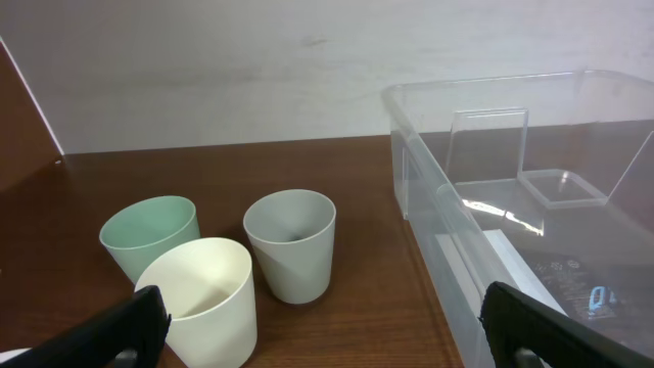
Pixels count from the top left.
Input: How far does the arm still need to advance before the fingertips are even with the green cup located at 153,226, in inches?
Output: roughly 7.9 in
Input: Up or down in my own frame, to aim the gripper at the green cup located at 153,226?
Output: down
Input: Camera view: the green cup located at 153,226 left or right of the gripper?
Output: left
